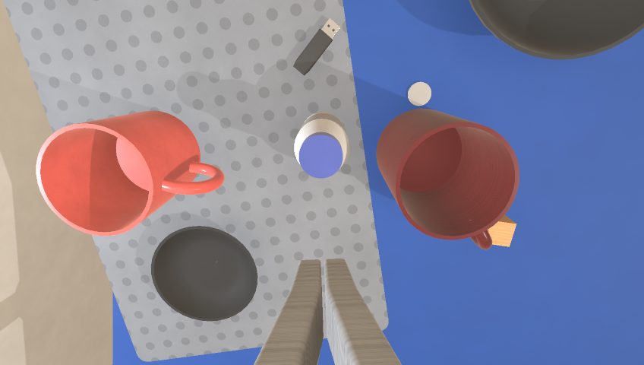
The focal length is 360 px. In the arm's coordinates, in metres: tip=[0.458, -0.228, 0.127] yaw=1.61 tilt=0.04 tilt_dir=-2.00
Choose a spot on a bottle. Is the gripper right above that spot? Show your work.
Bottle: pixel (322, 145)
Where the gripper would land: (326, 173)
Gap right in the picture ~ -0.002 m
Gap up in the picture ~ 0.019 m
Picture right, in the arm's axes = (cos(yaw), sin(yaw)) = (cos(1.61), sin(1.61)) = (-0.039, 0.999)
Picture up, in the arm's axes = (-sin(yaw), cos(yaw)) = (-0.999, -0.039)
Move = gap right * picture right + gap up * picture up = -0.002 * (-0.039, 0.999) + 0.019 * (-0.999, -0.039) = (-0.019, -0.003) m
Goal = tip + move = (0.458, -0.228) + (-0.019, -0.003) = (0.439, -0.231) m
Length of the move = sqrt((-0.019)**2 + (-0.003)**2) = 0.019 m
Lined up (within 0.02 m)? 0.019 < 0.02, so yes
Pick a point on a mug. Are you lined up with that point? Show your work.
Mug: pixel (448, 174)
Where the gripper would land: (326, 173)
Gap right in the picture ~ 0.115 m
Gap up in the picture ~ -0.031 m
Picture right, in the arm's axes = (cos(yaw), sin(yaw)) = (cos(1.61), sin(1.61)) = (-0.039, 0.999)
Picture up, in the arm's axes = (-sin(yaw), cos(yaw)) = (-0.999, -0.039)
Move = gap right * picture right + gap up * picture up = 0.115 * (-0.039, 0.999) + (-0.031) * (-0.999, -0.039) = (0.026, 0.116) m
Goal = tip + move = (0.458, -0.228) + (0.026, 0.116) = (0.484, -0.112) m
Length of the move = sqrt(0.026**2 + 0.116**2) = 0.119 m
Lined up (within 0.02 m)? 0.119 >= 0.02, so no
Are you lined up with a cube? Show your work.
Cube: pixel (503, 232)
Where the gripper would land: (326, 173)
Gap right in the picture ~ 0.163 m
Gap up in the picture ~ -0.082 m
Picture right, in the arm's axes = (cos(yaw), sin(yaw)) = (cos(1.61), sin(1.61)) = (-0.039, 0.999)
Picture up, in the arm's axes = (-sin(yaw), cos(yaw)) = (-0.999, -0.039)
Move = gap right * picture right + gap up * picture up = 0.163 * (-0.039, 0.999) + (-0.082) * (-0.999, -0.039) = (0.076, 0.166) m
Goal = tip + move = (0.458, -0.228) + (0.076, 0.166) = (0.534, -0.062) m
Length of the move = sqrt(0.076**2 + 0.166**2) = 0.183 m
Lined up (within 0.02 m)? 0.183 >= 0.02, so no
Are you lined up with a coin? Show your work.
Coin: pixel (419, 93)
Where the gripper would land: (326, 173)
Gap right in the picture ~ 0.086 m
Gap up in the picture ~ 0.046 m
Picture right, in the arm's axes = (cos(yaw), sin(yaw)) = (cos(1.61), sin(1.61)) = (-0.039, 0.999)
Picture up, in the arm's axes = (-sin(yaw), cos(yaw)) = (-0.999, -0.039)
Move = gap right * picture right + gap up * picture up = 0.086 * (-0.039, 0.999) + 0.046 * (-0.999, -0.039) = (-0.049, 0.084) m
Goal = tip + move = (0.458, -0.228) + (-0.049, 0.084) = (0.409, -0.144) m
Length of the move = sqrt((-0.049)**2 + 0.084**2) = 0.097 m
Lined up (within 0.02 m)? 0.097 >= 0.02, so no
